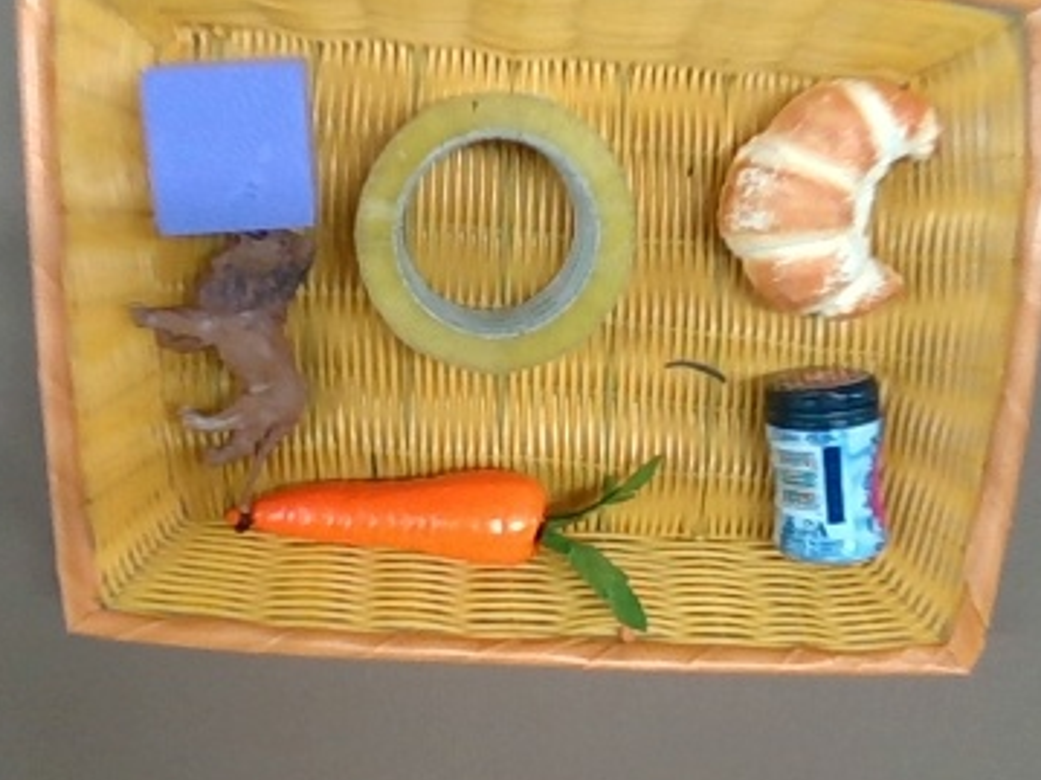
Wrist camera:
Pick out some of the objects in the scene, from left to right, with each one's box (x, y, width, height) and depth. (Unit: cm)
1. brown animal figurine: [133, 229, 183, 273], 46.4 cm
2. blue square block: [139, 58, 177, 177], 41.5 cm
3. orange carrot: [226, 458, 435, 171], 49.1 cm
4. yellow tape roll: [357, 93, 278, 281], 45.0 cm
5. croissant: [719, 78, 221, 238], 44.4 cm
6. blue jar: [766, 365, 121, 200], 47.1 cm

